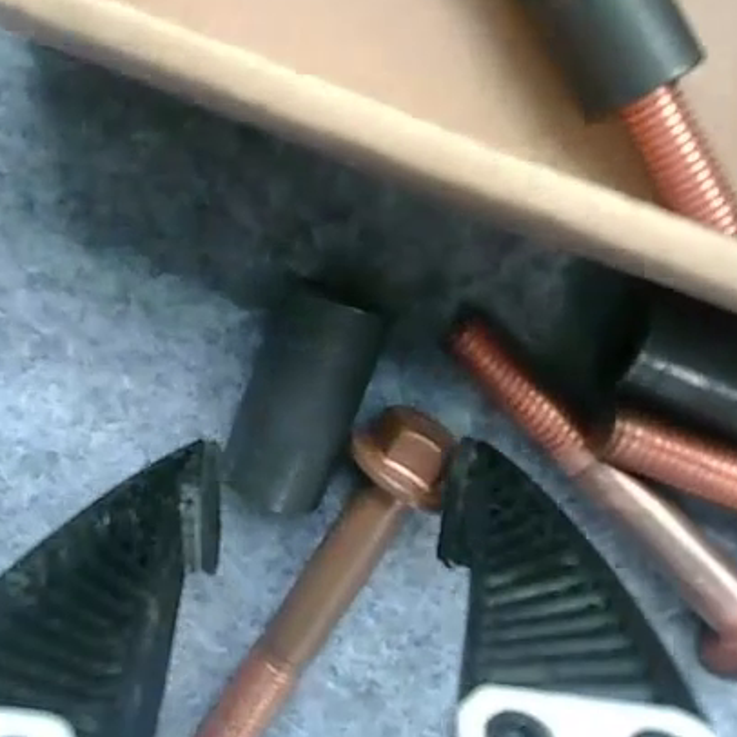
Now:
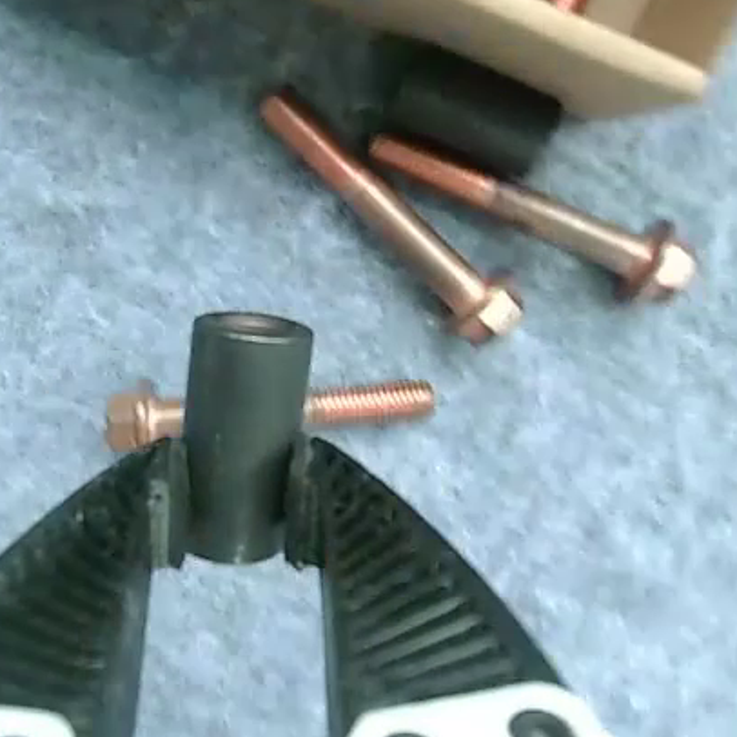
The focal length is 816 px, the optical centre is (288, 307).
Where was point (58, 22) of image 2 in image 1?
[146, 258]
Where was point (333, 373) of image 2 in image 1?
hidden
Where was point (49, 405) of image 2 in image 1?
out of view
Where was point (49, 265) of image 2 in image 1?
hidden
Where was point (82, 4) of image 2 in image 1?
[176, 233]
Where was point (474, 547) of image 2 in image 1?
out of view
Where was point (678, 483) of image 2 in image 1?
out of view
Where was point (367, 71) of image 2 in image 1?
[576, 306]
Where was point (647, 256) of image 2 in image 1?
out of view
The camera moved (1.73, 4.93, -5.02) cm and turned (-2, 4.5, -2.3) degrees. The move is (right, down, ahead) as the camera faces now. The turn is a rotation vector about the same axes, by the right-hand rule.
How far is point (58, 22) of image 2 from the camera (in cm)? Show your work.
Match in image 1: (146, 258)
Lens distortion: small
With the camera's turn undone = (146, 258) rotated by (2, -4.5, 2.3) degrees = (81, 221)
Disparity in y = 221 - 22 = 199 px
Pixels from centre = 221 - 307 = -86 px
Depth = (focal length × move down - pixels from centre × move ahead) / disparity = (816 × 4.93 - (-86) × (-5.02)) / 199 = (4022.88 - 431.72) / 199 = 3591.16 / 199 = 18.0 cm
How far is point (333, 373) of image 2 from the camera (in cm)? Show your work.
Match in image 1: hidden, so can't triangulate
Estimated depth ≈ 19.3 cm
